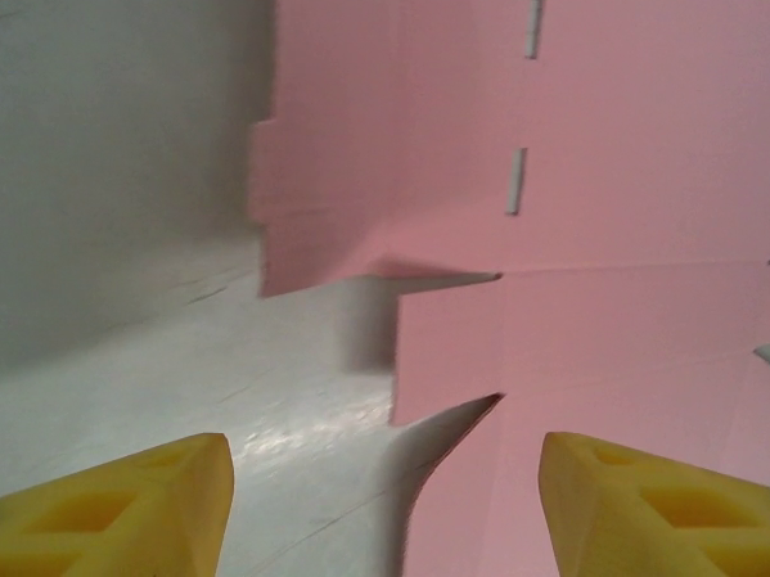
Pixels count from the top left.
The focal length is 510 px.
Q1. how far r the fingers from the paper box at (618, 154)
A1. Approximately 5.2 inches

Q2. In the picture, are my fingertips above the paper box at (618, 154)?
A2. No

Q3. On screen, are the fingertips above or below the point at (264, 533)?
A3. Above

